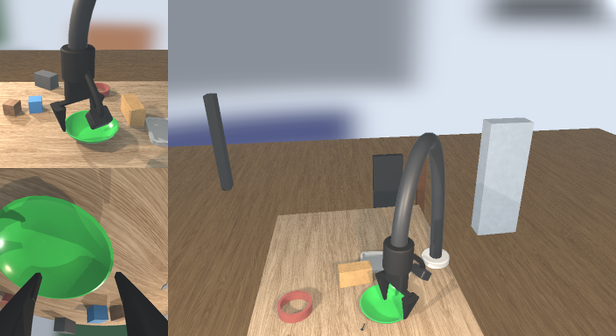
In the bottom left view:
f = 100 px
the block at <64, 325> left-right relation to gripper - left
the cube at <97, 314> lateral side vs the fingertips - right
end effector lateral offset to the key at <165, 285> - right 23.0 centimeters
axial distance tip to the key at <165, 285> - 2.9 centimeters
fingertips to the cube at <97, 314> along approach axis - 1.3 centimeters
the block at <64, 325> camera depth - 28.2 centimeters
